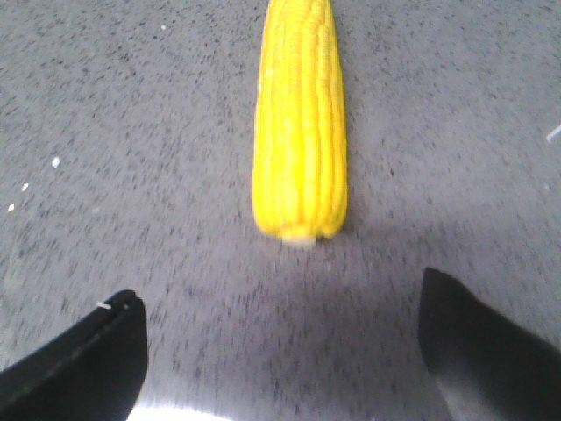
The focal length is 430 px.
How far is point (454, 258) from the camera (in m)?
0.252
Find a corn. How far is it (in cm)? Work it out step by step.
Position in the image: (299, 177)
Opposite edges: (255, 122), (344, 122)
Apparent size = 344 - 255 = 89 px
Real size ~ 4.9 cm
Depth = focal length * real size / apparent size = 430 * 4.9 / 89 = 23.7 cm
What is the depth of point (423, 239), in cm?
25.5
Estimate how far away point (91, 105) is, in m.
0.273
